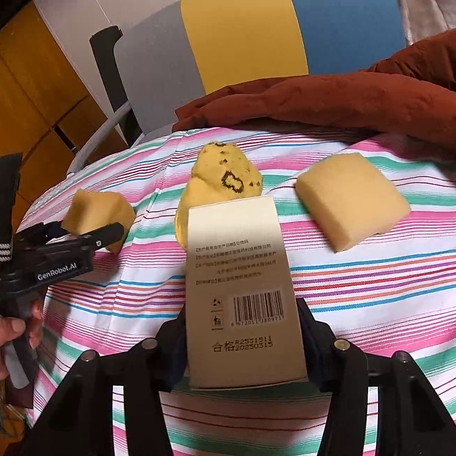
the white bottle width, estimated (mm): Not found
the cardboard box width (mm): 48
